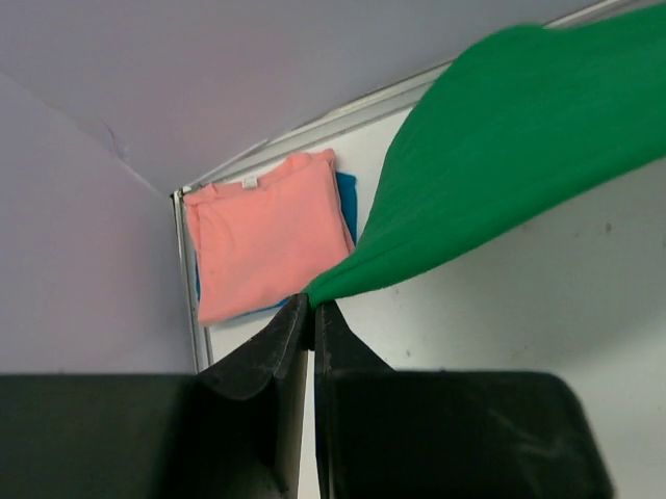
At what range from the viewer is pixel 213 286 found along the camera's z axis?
0.59 m

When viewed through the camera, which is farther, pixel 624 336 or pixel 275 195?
pixel 275 195

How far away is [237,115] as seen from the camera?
0.65 meters

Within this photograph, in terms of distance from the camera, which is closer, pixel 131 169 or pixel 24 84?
pixel 24 84

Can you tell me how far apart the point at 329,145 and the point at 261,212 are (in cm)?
16.7

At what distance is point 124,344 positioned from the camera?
53.3 centimetres

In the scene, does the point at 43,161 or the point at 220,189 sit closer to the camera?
the point at 43,161

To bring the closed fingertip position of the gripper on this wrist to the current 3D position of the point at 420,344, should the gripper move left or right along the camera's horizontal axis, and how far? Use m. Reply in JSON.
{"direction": "right", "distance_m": 0.125}

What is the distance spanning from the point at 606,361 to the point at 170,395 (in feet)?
1.81

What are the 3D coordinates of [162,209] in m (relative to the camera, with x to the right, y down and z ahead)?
(-0.304, -0.085, 0.742)

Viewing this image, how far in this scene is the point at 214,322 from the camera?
1.873 feet

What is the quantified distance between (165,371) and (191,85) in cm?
41.5

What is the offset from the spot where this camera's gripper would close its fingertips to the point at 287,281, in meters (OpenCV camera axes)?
(-0.048, 0.016, 0.386)

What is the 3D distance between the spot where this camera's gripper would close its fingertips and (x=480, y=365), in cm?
41.4

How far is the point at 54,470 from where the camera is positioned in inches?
1.17

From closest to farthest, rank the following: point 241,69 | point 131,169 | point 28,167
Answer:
1. point 28,167
2. point 241,69
3. point 131,169

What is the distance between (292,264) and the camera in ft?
1.76

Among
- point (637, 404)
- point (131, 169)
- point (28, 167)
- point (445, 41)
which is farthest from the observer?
point (131, 169)

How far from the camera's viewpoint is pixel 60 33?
1.537 ft

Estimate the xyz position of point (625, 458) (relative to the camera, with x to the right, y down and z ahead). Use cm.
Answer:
(31.6, 21.6, 42.7)

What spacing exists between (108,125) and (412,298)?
51.0 cm

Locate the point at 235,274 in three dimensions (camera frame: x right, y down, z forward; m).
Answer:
(-0.133, 0.027, 0.582)

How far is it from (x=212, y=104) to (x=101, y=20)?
178 millimetres

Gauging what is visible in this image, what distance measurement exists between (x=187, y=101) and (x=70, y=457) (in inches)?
25.46

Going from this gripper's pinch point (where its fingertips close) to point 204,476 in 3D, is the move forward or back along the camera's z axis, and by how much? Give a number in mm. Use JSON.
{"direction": "back", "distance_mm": 116}

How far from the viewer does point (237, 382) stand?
7.2 cm

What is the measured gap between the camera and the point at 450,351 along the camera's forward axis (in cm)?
51.3
